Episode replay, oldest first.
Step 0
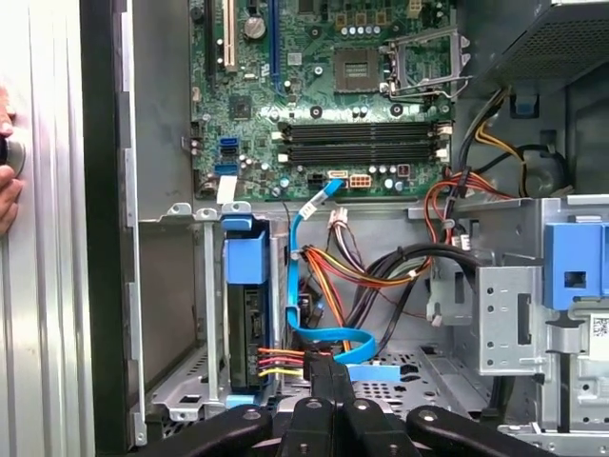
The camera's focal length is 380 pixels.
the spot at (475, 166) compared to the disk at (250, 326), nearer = The disk at (250, 326)
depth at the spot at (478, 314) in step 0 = 0.210 meters
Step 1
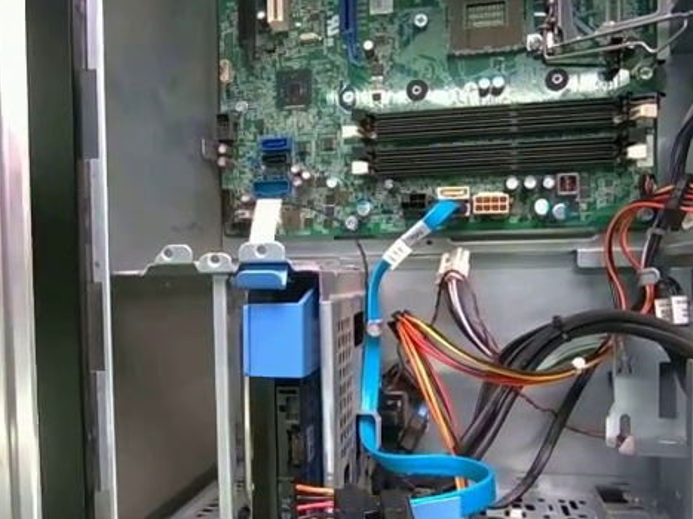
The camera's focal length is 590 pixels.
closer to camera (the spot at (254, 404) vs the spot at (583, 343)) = The spot at (254, 404)
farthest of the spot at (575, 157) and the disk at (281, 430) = The spot at (575, 157)
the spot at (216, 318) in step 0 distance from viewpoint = 0.227 meters
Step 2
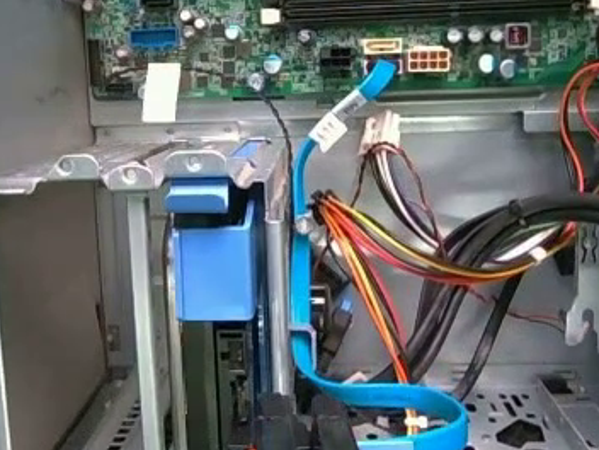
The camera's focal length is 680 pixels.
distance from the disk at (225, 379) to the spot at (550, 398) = 0.188 meters
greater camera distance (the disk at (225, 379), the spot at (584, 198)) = The spot at (584, 198)
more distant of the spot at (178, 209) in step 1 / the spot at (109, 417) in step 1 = The spot at (178, 209) in step 1
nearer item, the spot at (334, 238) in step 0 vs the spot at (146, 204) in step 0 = The spot at (146, 204) in step 0
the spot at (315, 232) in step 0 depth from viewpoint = 0.369 meters
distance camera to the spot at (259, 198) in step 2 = 0.194 meters
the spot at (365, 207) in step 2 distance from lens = 0.336 meters
